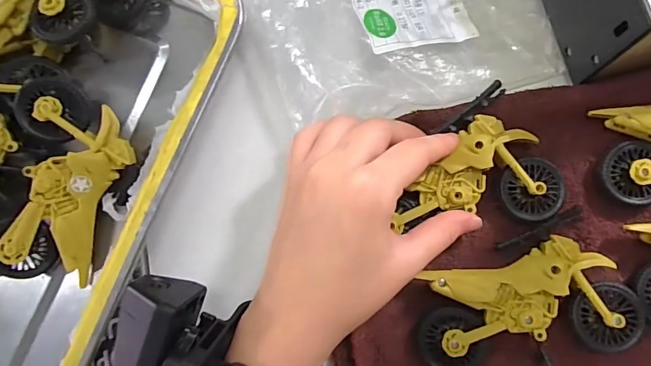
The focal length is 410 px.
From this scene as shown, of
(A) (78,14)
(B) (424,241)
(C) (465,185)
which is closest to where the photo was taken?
(B) (424,241)

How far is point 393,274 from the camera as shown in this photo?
199mm

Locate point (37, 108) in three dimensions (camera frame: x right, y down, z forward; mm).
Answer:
(-163, -42, 246)

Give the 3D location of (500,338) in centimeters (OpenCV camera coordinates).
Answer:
(10.2, 9.0, 23.3)

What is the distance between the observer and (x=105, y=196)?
267 mm

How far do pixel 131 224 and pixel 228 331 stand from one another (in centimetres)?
9.2

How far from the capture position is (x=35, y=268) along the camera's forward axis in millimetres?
262

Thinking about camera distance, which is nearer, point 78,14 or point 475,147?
point 475,147

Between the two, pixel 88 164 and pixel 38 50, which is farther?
pixel 38 50

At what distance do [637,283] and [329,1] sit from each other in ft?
0.805

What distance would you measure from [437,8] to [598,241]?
174mm

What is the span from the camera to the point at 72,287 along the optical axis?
0.858 feet

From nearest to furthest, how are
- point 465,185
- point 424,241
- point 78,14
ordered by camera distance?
point 424,241, point 465,185, point 78,14

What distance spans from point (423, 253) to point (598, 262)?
0.101 metres

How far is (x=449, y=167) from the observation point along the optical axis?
232 mm

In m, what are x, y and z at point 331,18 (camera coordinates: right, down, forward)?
(0.005, -0.103, 0.258)

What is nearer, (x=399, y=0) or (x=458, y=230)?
(x=458, y=230)

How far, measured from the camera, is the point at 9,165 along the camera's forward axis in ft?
0.889

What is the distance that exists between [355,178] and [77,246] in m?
0.185

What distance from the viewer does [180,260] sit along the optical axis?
0.261 meters

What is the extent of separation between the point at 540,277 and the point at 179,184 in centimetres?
21.3

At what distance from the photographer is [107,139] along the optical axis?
0.259 metres

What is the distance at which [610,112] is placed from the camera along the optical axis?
0.229 meters
